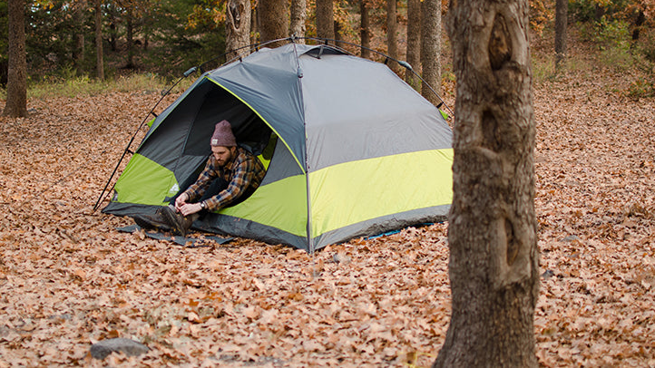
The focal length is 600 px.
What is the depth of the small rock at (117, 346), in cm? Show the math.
Edge pixels: (89, 353), (148, 347)
True size ≈ 34.7 cm
Size in the image = √((148 − 89)² + (353 − 347)²) = 59 px
Depth = focal length × true size / size in the image = 600 × 34.7 / 59 = 352.9 cm
